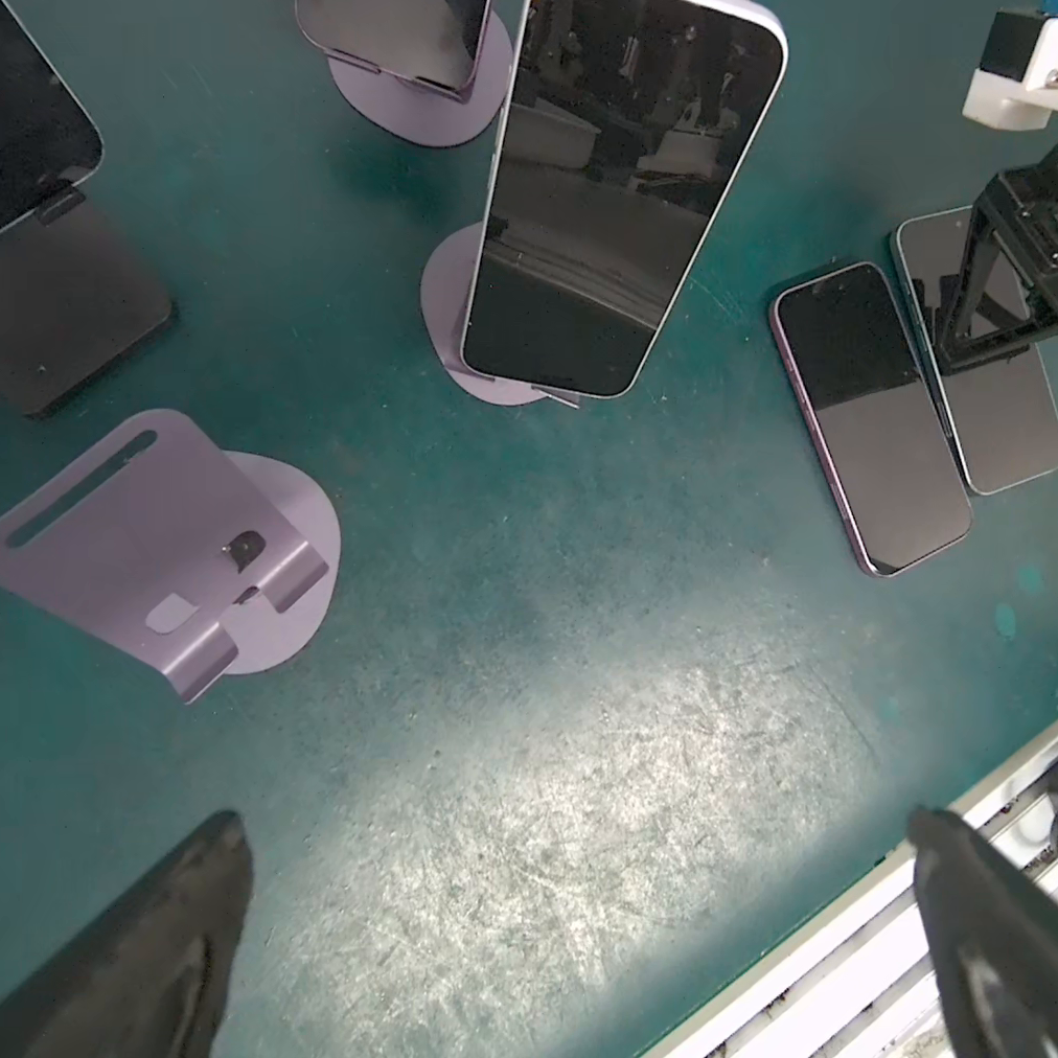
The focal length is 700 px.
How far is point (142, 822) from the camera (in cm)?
26.8
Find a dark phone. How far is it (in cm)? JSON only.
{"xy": [837, 319], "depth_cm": 36.6}
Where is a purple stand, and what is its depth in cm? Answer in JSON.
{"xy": [419, 114], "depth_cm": 33.2}
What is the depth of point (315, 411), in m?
0.30
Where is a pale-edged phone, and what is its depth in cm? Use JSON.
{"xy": [649, 62], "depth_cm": 18.7}
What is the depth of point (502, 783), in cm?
30.3
